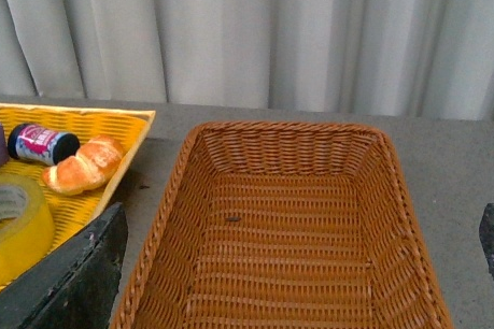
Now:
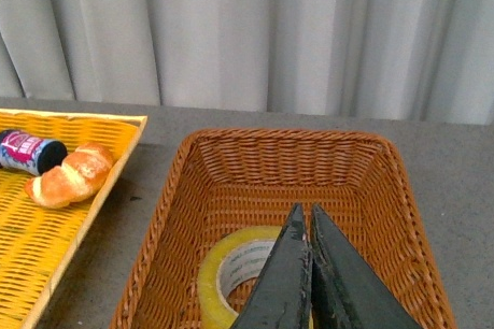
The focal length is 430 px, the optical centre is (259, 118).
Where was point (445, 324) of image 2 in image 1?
[430, 291]
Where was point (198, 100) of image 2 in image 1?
[203, 97]
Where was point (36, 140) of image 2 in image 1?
[51, 132]
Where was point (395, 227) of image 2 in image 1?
[387, 209]
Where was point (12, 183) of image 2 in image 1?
[28, 173]
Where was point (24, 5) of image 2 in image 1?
[38, 7]
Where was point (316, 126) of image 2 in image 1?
[315, 120]
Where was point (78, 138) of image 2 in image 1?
[89, 131]
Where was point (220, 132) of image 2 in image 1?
[223, 125]
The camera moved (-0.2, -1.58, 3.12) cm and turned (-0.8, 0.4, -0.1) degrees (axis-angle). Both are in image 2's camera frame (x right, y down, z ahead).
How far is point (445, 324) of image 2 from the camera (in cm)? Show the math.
Match in image 1: (430, 291)
Lens distortion: small
Without the rotation = (430, 291) rotated by (0.8, -0.4, 0.1) degrees = (425, 284)
Parallax in y = 284 − 324 = -40 px
Pixels from centre = 284 − 118 = 166 px
Depth = (focal length × move down − pixels from centre × move ahead) ÷ parallax = (430 × (-1.58) − 166 × 3.12) ÷ (-40) = (-679.4 − 517.92) ÷ (-40) = -1197.32 ÷ (-40) = 29.9 cm
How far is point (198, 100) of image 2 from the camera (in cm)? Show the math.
Match in image 1: (203, 97)
Lens distortion: small
Without the rotation = (203, 97) rotated by (0.8, -0.4, 0.1) degrees = (200, 91)
Parallax in y = 91 − 100 = -9 px, too small to triangulate
Depth ≈ 68.6 cm
